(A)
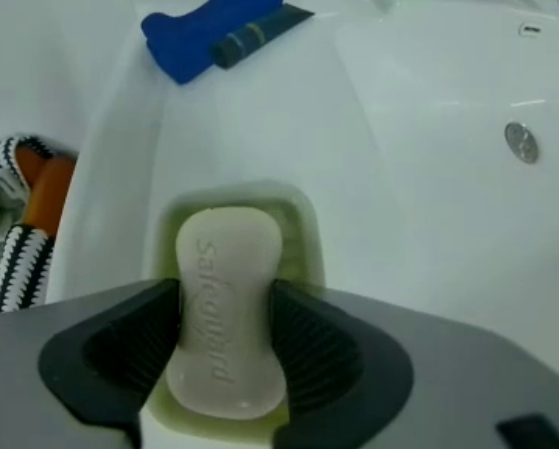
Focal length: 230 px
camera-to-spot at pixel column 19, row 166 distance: 403 millimetres
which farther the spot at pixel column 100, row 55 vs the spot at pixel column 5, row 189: the spot at pixel column 5, row 189
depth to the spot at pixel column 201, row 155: 170 millimetres
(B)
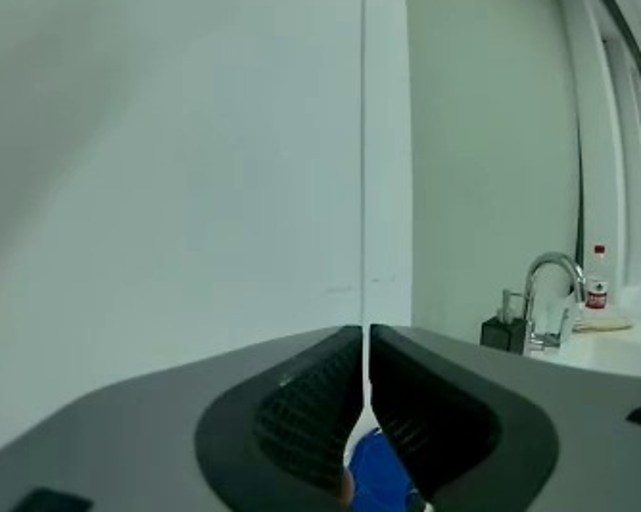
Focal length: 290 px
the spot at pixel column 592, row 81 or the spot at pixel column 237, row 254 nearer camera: the spot at pixel column 237, row 254
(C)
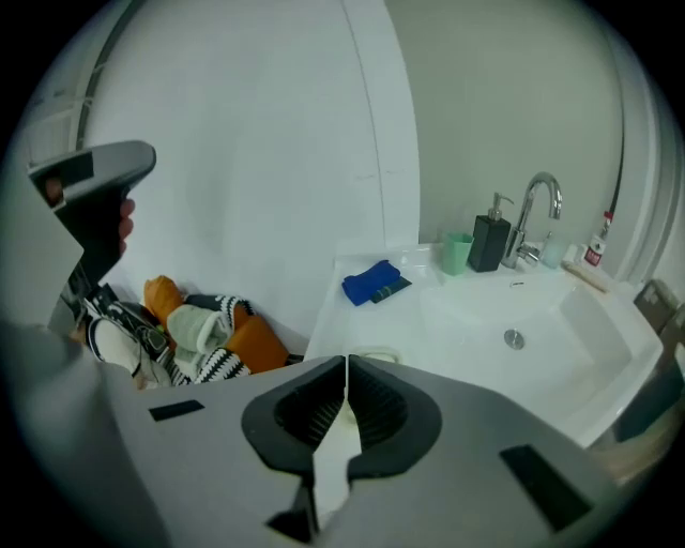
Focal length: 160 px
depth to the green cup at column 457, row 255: 350 millimetres
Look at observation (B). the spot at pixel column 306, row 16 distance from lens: 327 millimetres
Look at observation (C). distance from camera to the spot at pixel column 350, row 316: 351 millimetres
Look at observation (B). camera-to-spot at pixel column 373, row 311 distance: 449 millimetres
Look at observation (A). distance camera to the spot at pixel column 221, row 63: 172 millimetres
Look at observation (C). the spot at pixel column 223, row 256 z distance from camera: 608 millimetres
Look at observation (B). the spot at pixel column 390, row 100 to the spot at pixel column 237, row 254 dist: 327 millimetres
